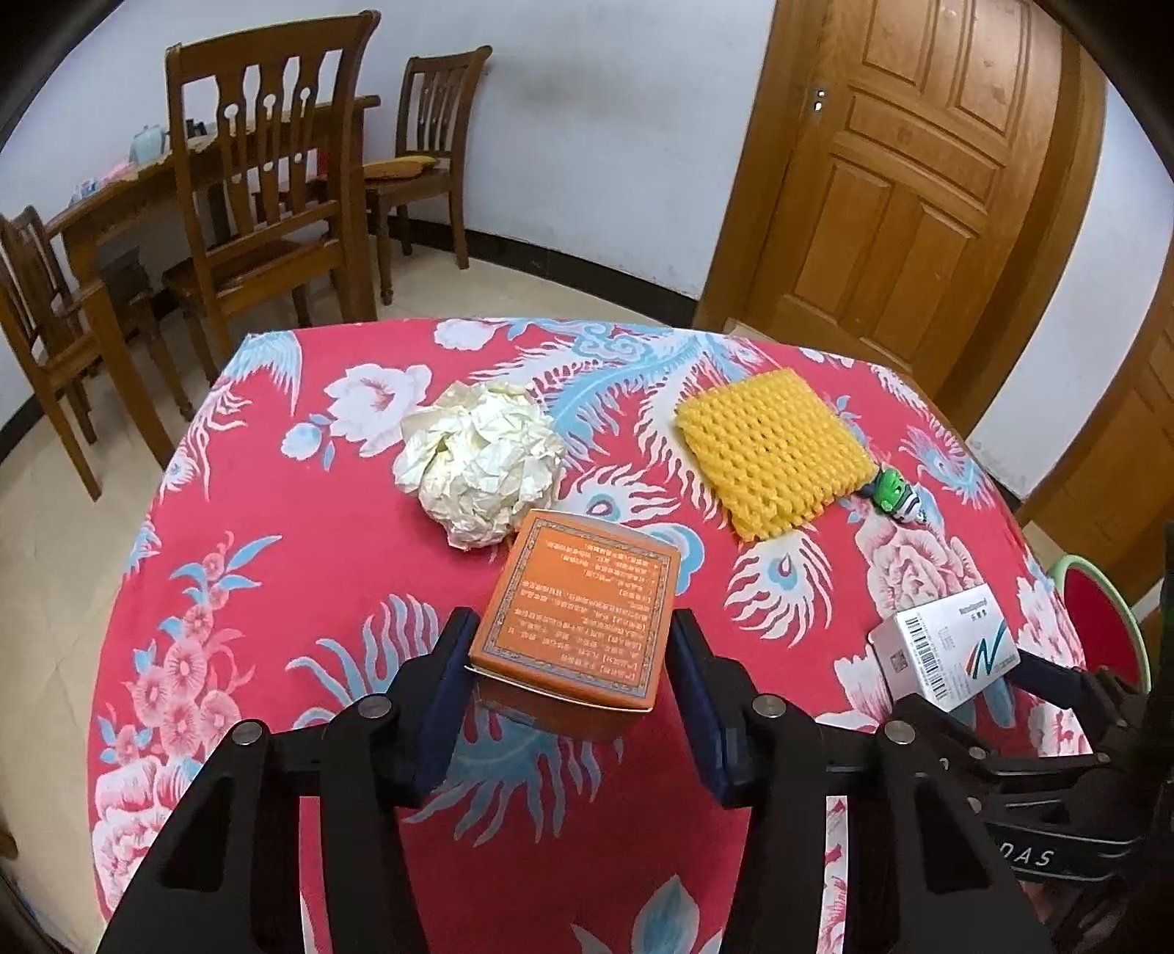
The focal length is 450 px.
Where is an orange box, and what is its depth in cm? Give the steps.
Pixel: (572, 634)
Edge pixels: (490, 601), (664, 651)
Apparent span = sqrt((664 - 490)^2 + (651 - 601)^2) = 181 px
Real span ≈ 4.3 cm
Distance from the camera = focal length * real span / apparent span = 450 * 4.3 / 181 = 10.7 cm
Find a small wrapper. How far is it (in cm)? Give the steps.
Pixel: (483, 455)
Edge pixels: (420, 501), (545, 414)
Apparent span = sqrt((545 - 420)^2 + (501 - 414)^2) = 152 px
Real span ≈ 4.9 cm
Distance from the camera = focal length * real span / apparent span = 450 * 4.9 / 152 = 14.5 cm
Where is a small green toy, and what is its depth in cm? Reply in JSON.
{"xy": [890, 492], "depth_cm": 20.1}
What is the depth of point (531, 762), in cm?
12.0
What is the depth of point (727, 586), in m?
0.169
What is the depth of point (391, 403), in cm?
21.2
